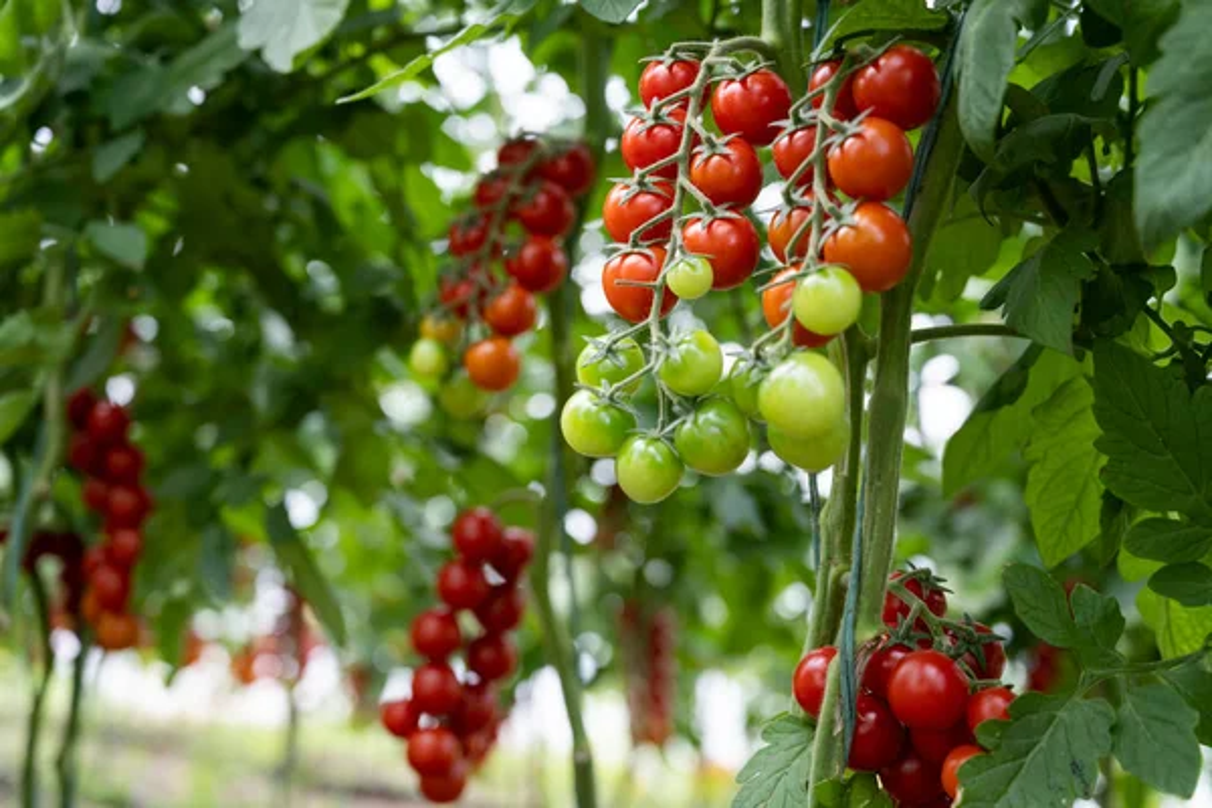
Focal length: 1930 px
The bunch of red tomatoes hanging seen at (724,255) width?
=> 100 millimeters
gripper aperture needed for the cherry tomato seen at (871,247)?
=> 27 millimeters
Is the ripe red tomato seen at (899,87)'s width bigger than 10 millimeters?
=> yes
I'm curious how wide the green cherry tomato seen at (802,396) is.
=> 29 millimeters
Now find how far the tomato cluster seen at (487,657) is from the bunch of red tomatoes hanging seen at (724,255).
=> 584 millimeters
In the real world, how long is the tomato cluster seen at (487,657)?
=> 185 millimeters
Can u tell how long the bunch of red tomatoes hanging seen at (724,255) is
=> 173 millimeters
